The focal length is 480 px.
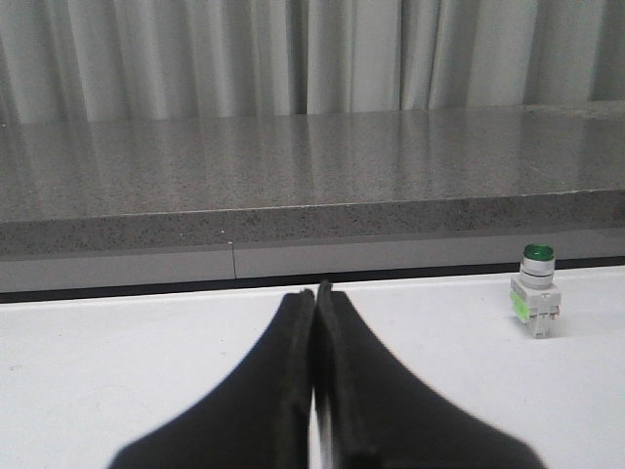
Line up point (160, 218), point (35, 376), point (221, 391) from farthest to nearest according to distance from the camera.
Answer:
point (160, 218) → point (35, 376) → point (221, 391)

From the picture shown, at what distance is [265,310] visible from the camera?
0.505m

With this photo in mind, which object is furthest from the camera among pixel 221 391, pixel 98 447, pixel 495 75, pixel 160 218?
pixel 495 75

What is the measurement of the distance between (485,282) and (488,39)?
0.757m

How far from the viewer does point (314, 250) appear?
0.542 m

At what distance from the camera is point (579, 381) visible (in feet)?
1.247

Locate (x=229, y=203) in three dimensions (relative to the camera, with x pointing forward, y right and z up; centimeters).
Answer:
(53.2, -9.3, 1.0)

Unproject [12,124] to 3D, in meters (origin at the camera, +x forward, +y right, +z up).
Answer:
(1.094, -0.682, 0.200)

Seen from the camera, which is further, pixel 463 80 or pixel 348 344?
pixel 463 80

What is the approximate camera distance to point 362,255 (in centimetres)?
54.7

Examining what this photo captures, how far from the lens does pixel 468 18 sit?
105.4 cm

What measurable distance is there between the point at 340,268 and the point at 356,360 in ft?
1.552

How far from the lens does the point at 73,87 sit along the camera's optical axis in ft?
3.485

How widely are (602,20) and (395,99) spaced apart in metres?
0.474

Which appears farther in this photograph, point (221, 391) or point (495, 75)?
point (495, 75)

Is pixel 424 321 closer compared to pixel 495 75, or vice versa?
pixel 424 321

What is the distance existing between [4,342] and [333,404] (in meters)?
0.501

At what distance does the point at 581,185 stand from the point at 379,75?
2.022 ft

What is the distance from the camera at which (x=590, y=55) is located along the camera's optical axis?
1.083 meters

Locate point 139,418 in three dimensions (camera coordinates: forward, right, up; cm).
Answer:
(36.7, -13.2, -15.6)

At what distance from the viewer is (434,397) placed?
72mm

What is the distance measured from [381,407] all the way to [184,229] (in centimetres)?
47.3

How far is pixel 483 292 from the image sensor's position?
509 millimetres
